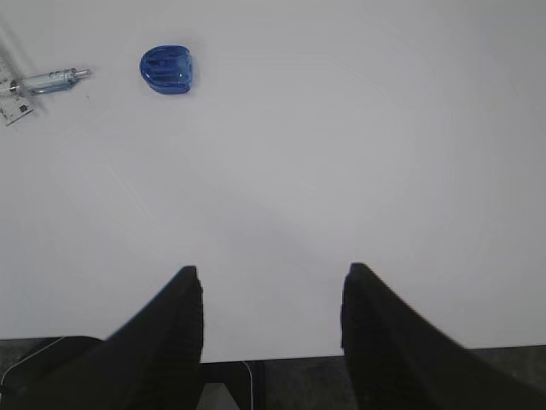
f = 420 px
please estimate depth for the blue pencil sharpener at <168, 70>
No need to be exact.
about 34 centimeters
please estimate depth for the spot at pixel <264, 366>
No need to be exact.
about 103 centimeters
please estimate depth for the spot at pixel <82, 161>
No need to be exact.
about 34 centimeters
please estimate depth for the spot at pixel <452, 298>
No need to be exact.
about 33 centimeters
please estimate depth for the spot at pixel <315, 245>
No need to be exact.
about 34 centimeters
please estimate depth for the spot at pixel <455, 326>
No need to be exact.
about 33 centimeters
